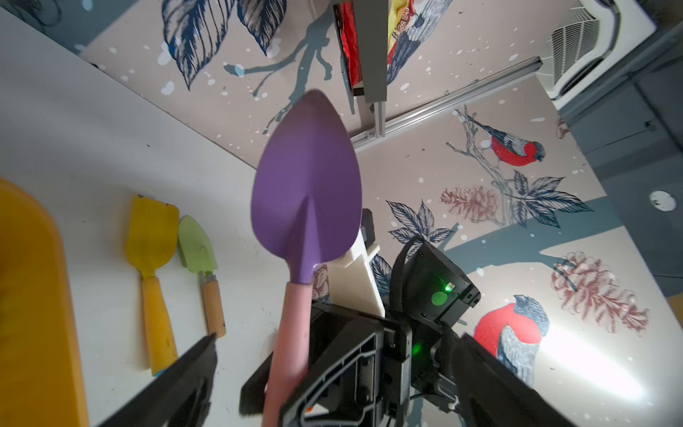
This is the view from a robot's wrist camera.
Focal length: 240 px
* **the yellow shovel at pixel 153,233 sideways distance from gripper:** left: 24.1 cm
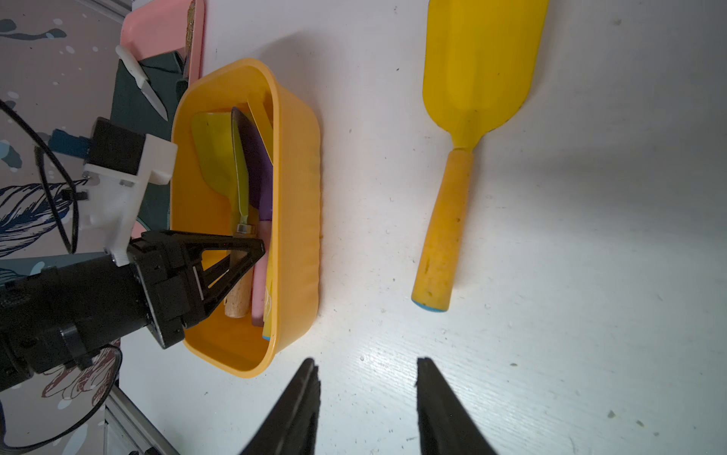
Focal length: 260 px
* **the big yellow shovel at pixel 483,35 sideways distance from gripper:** right: 7.7 cm
